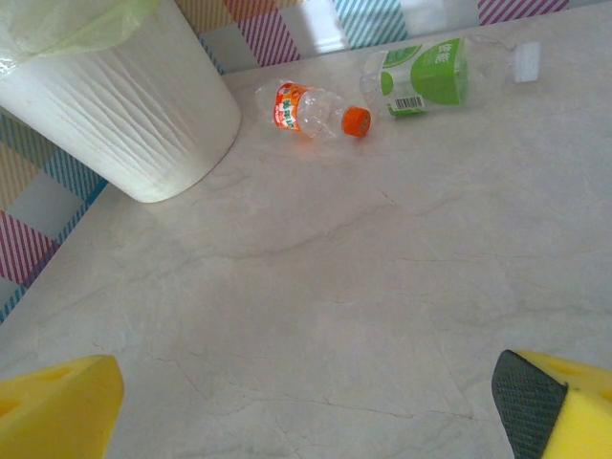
Suppose a camera move to centre the white cap located at (528, 53) is too large. Which side of centre will the white cap located at (528, 53) end up on, right or left?
Answer:
left
To pan the camera from the bottle located at (316, 112) toward the white cap located at (528, 53), which way should it turn, right or left?
Answer:
right
